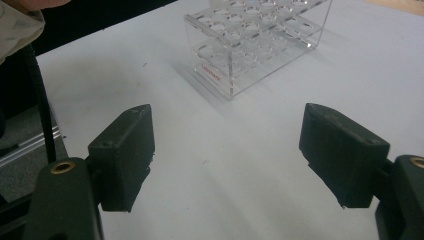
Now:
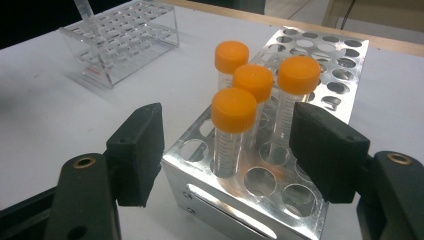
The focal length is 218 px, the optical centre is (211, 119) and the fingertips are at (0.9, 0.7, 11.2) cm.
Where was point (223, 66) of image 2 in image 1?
out of view
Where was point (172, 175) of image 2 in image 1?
out of view
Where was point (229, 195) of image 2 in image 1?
out of view
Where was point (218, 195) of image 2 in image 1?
out of view
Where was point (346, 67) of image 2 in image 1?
out of view
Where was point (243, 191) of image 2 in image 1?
out of view
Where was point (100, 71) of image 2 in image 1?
[222, 77]
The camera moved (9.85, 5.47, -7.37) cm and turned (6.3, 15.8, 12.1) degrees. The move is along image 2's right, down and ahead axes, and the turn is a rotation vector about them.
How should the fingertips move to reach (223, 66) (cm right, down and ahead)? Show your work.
Same point in image 1: out of view, so can't triangulate
Estimated depth ≈ 13.1 cm
Right of the camera = (x − centre x) × depth ÷ focal length = (223 − 211) × 13.1 ÷ 218 = 0.7 cm
Down from the camera = (y − centre y) × depth ÷ focal length = (66 − 119) × 13.1 ÷ 218 = -3.2 cm
From the fingertips = (right, down, depth) − fingertips = (0.7, -3.2, 13.1) − (0.9, 0.7, 11.2) = (-0.2, -3.9, 1.9) cm
Would the fingertips close on that exact spot? no
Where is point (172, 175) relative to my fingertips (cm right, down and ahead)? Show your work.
Same point in image 1: out of view, so can't triangulate
Estimated depth ≈ 15.3 cm
Right of the camera = (x − centre x) × depth ÷ focal length = (172 − 211) × 15.3 ÷ 218 = -2.7 cm
Down from the camera = (y − centre y) × depth ÷ focal length = (175 − 119) × 15.3 ÷ 218 = 3.9 cm
From the fingertips = (right, down, depth) − fingertips = (-2.7, 3.9, 15.3) − (0.9, 0.7, 11.2) = (-3.6, 3.2, 4.1) cm
Would the fingertips close on that exact spot? no
